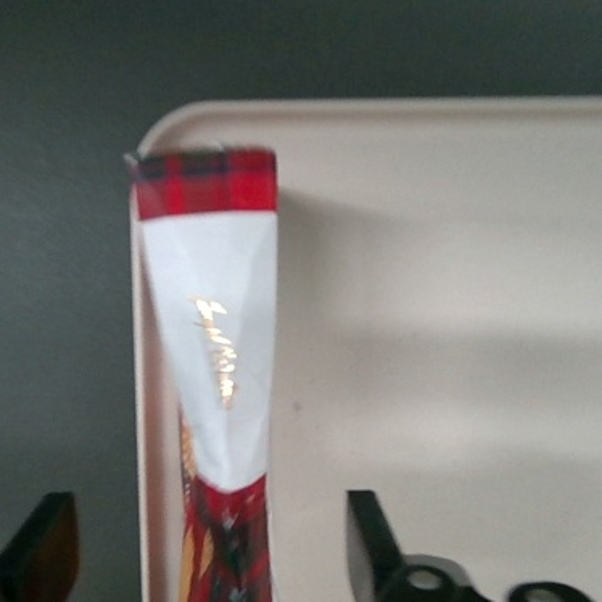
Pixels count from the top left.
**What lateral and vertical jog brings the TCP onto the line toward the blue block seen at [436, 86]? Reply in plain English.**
I can't tell, because I don't see any blue block.

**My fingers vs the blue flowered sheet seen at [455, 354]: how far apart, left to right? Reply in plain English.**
I can't see the blue flowered sheet here.

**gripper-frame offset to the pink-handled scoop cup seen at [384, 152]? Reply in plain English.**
I don't see a pink-handled scoop cup.

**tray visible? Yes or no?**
Yes

